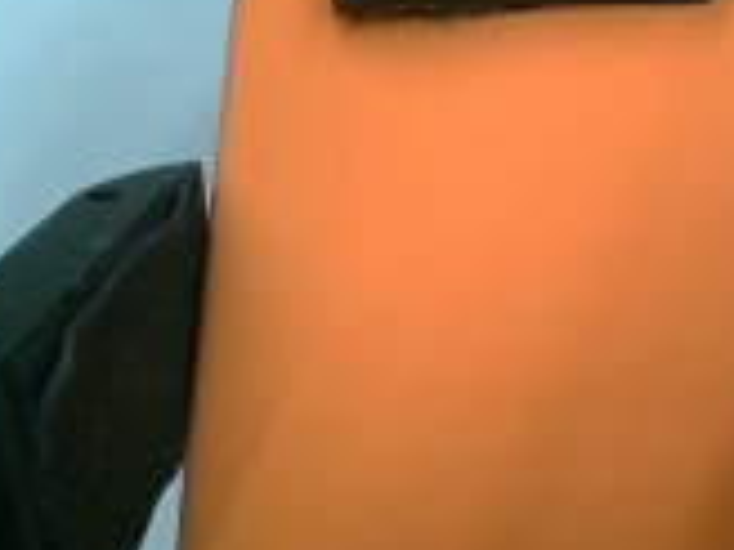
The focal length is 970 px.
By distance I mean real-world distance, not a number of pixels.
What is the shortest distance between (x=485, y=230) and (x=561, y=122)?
0.040 feet

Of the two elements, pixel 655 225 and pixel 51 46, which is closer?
pixel 655 225

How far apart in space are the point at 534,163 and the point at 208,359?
33 mm

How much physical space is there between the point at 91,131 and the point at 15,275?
163 millimetres

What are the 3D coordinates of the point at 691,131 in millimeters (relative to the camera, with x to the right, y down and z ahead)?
(30, -13, 85)

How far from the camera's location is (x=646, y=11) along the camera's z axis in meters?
0.088

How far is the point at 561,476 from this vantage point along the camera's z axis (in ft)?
0.263

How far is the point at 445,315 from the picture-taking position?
8.5 centimetres

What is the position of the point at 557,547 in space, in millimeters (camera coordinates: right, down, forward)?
(16, 22, 79)

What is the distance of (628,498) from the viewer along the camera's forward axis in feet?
0.259

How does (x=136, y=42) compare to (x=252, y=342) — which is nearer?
(x=252, y=342)

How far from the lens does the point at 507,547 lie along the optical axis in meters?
0.080

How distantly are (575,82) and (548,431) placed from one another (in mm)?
32

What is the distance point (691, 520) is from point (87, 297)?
5.0cm

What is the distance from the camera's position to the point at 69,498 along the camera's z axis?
72 millimetres

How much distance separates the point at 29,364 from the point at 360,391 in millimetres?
27

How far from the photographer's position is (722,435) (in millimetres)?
79

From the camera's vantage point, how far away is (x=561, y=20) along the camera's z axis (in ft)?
0.291

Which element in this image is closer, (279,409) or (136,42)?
(279,409)

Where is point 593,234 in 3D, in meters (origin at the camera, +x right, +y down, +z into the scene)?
(0.020, -0.004, 0.084)

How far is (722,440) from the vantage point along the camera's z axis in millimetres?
79
